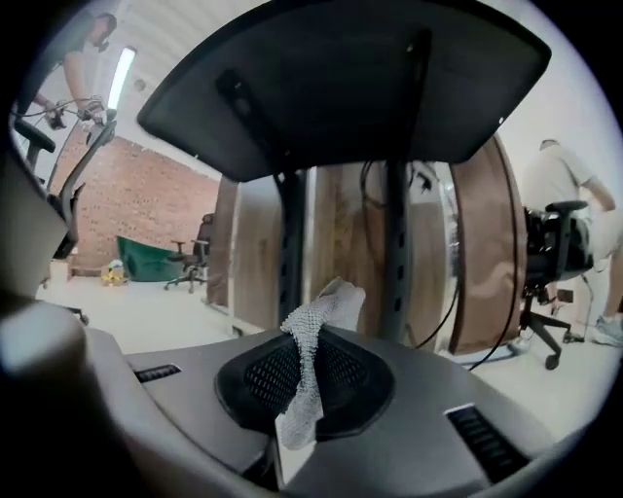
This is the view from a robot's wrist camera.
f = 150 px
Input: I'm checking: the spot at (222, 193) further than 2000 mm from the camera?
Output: No
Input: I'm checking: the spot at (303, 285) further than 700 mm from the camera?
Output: No
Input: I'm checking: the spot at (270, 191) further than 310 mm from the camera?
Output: Yes
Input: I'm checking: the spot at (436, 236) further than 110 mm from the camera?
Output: Yes
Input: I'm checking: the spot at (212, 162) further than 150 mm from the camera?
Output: Yes
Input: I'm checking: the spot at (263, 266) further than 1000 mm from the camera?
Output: No
